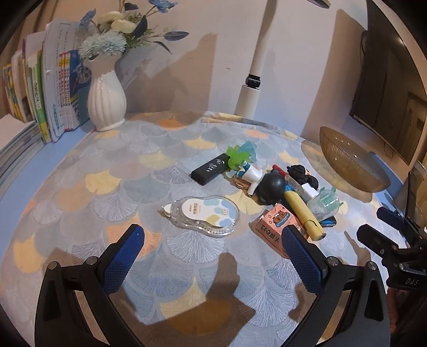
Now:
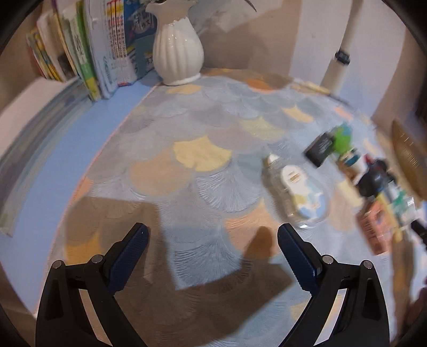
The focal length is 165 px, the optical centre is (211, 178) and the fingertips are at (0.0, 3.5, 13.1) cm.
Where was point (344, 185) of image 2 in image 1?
[237, 196]
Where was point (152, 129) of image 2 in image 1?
[76, 166]
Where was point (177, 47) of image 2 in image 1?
[103, 98]
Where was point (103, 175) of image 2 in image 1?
[42, 198]
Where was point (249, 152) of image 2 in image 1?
[136, 179]
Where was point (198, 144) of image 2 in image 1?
[101, 176]
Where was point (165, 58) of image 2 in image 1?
[94, 108]
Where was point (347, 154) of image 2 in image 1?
[239, 168]
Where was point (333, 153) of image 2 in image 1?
[227, 171]
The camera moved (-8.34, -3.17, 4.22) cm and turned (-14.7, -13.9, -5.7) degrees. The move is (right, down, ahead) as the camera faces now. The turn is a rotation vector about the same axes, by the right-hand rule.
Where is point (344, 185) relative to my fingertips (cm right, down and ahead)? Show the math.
In image 1: (237, 196)
Lens distortion: too large to triangulate
Estimated depth ≈ 15.5 cm
Right of the camera ≈ 16.6 cm
Down from the camera ≈ 0.9 cm
From the fingertips = (right, down, depth) - fingertips = (16.6, 0.9, 15.5) - (0.0, 3.5, 13.1) = (16.6, -2.6, 2.4) cm
Would closing now pinch that exact spot? no
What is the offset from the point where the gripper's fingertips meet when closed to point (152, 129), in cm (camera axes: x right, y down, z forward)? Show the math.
In image 1: (76, 166)
Lens distortion: too large to triangulate
Estimated depth ≈ 17.5 cm
Right of the camera ≈ -6.9 cm
Down from the camera ≈ -5.7 cm
From the fingertips = (right, down, depth) - fingertips = (-6.9, -5.7, 17.5) - (0.0, 3.5, 13.1) = (-6.9, -9.2, 4.4) cm
Would closing now pinch that exact spot? no
